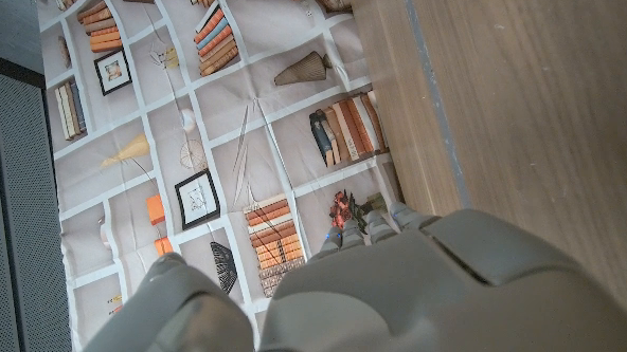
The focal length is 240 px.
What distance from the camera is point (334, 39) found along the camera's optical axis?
56.0 cm

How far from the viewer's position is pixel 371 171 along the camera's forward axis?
1.606 ft

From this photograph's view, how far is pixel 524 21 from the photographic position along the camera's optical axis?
0.14 metres

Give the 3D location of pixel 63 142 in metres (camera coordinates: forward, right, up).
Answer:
(0.652, -0.679, 0.083)

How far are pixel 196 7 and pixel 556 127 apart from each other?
2.467 feet

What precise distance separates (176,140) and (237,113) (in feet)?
0.55

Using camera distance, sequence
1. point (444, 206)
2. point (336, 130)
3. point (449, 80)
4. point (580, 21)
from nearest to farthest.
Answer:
point (580, 21) → point (449, 80) → point (444, 206) → point (336, 130)

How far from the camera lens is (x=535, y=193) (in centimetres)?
15.2

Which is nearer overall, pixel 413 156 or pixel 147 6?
pixel 413 156

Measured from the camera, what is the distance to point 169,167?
0.58 meters

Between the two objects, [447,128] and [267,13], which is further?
[267,13]

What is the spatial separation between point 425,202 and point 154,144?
626 millimetres

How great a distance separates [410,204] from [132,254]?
64.0 centimetres

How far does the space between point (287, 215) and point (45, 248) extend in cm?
134.9

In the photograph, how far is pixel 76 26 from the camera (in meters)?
0.70

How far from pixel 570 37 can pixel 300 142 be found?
1.441 ft

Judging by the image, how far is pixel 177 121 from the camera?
1.944 ft

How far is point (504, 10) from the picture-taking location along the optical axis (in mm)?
147

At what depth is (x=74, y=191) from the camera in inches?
24.50

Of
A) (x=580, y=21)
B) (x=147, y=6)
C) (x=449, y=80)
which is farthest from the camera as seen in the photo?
(x=147, y=6)

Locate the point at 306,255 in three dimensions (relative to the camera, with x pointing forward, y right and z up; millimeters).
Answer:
(484, -14, -153)

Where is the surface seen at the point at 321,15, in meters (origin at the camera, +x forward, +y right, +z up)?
(0.574, 0.020, 0.349)

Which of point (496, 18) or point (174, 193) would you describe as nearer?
point (496, 18)
